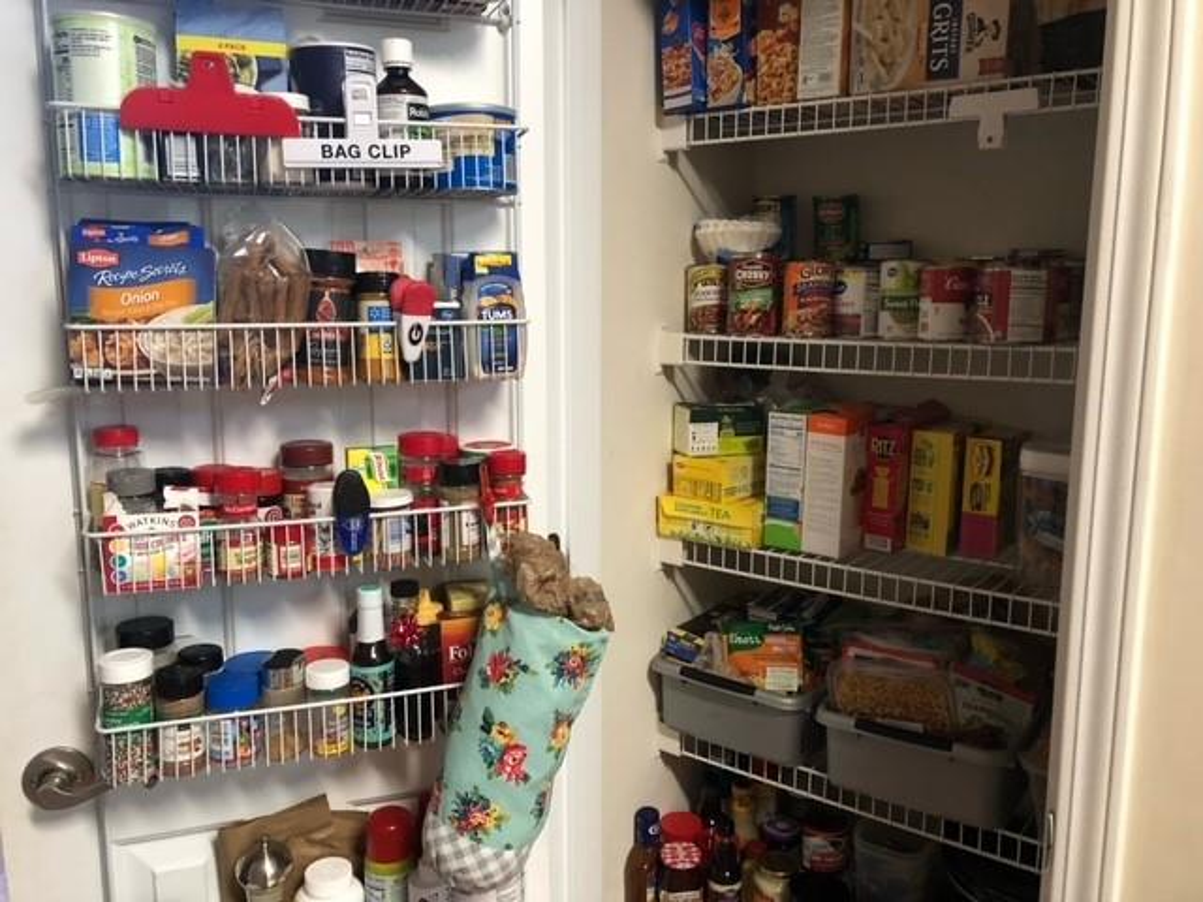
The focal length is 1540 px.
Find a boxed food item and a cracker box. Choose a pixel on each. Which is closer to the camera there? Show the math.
Boxed food item: at (140, 297), depth ≈ 153.2 cm
Cracker box: at (835, 480), depth ≈ 188.3 cm
Compare the depths: 153.2 < 188.3
Closer to the camera: boxed food item
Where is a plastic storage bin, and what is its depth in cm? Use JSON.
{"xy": [921, 771], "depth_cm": 181.3}
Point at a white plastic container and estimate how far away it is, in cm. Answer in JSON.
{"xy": [1042, 513], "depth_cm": 171.2}
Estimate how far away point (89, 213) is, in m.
1.58
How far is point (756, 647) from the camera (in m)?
1.95
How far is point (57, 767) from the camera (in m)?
1.62
